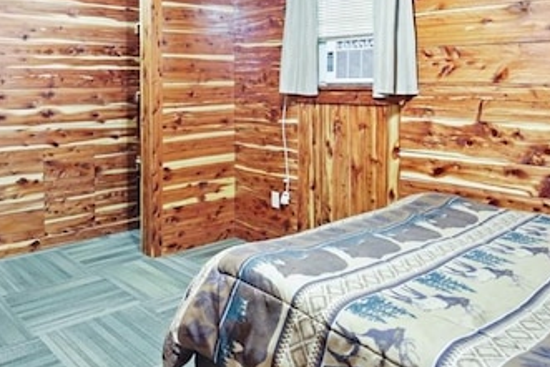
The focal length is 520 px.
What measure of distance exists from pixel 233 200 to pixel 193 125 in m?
0.77

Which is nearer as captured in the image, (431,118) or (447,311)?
(447,311)

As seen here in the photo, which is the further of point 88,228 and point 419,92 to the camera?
point 88,228

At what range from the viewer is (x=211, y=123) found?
164 inches

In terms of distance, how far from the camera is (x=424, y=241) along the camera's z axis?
214 centimetres

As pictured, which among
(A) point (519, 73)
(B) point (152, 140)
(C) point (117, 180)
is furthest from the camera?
(C) point (117, 180)

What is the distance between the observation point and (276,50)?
3.91 meters

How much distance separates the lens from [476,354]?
127cm

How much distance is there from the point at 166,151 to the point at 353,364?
9.22 feet

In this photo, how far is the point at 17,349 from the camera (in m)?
2.54

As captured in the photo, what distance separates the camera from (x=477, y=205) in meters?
2.82

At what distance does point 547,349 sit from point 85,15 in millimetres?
3980

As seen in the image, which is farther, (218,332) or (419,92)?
(419,92)

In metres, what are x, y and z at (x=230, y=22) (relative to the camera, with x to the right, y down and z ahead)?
(-0.38, -1.32, 4.15)

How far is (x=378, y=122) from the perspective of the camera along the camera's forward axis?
3381 millimetres

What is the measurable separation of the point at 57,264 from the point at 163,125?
4.31ft

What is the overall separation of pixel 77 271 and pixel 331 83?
2245mm

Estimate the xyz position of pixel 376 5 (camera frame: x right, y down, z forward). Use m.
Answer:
(0.60, -1.09, 3.18)

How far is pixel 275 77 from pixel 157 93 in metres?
0.91

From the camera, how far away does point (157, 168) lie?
12.6 ft

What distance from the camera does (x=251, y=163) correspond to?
422 cm

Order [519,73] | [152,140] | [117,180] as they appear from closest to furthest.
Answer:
[519,73]
[152,140]
[117,180]

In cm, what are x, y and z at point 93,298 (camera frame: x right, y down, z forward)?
(-114, 71, 318)
